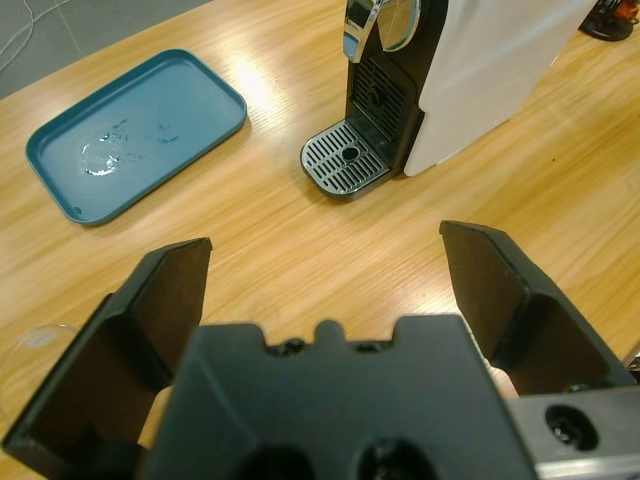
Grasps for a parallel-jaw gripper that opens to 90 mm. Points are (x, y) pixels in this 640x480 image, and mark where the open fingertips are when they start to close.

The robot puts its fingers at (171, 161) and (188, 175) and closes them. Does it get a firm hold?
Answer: Yes

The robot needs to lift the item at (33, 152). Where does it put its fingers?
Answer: [[169, 162], [184, 179]]

